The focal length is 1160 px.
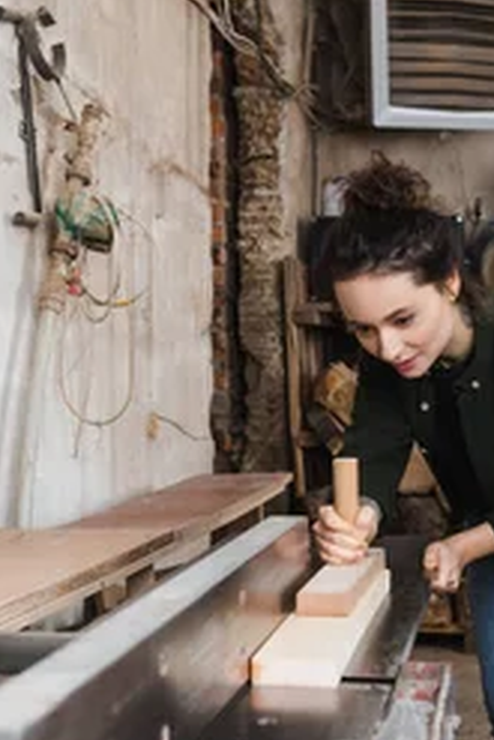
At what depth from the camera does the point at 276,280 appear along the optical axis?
4.51 metres

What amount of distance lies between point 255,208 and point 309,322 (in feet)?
1.65

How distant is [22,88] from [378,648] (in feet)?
4.96

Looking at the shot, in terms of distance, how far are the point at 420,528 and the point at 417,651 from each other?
465 millimetres

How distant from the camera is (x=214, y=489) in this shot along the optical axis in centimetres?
316

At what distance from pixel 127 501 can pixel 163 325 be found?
629 millimetres

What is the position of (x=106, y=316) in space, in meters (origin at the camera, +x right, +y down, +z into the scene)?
(-0.35, -0.13, 2.96)

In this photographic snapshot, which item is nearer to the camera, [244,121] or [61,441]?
[61,441]

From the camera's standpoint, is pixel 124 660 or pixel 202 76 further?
pixel 202 76

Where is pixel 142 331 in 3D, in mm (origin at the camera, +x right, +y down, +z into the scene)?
(-288, -106, 3266)

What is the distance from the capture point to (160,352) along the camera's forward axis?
343 cm

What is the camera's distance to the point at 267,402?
4432 millimetres

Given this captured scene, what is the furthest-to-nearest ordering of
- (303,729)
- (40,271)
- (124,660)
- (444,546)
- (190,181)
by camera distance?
(190,181)
(40,271)
(444,546)
(303,729)
(124,660)

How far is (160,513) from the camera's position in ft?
8.70

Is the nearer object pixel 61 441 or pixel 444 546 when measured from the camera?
pixel 444 546

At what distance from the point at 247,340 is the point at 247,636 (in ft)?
10.1

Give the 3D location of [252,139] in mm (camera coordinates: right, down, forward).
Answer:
(26, -838, 4284)

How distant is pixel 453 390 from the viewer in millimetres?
1963

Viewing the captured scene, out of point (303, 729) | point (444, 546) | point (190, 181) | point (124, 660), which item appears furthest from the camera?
point (190, 181)

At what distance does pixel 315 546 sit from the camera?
189cm

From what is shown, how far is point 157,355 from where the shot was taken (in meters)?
3.40

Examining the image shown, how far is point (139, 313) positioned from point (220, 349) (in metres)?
0.99

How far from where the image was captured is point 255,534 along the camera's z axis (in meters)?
1.64
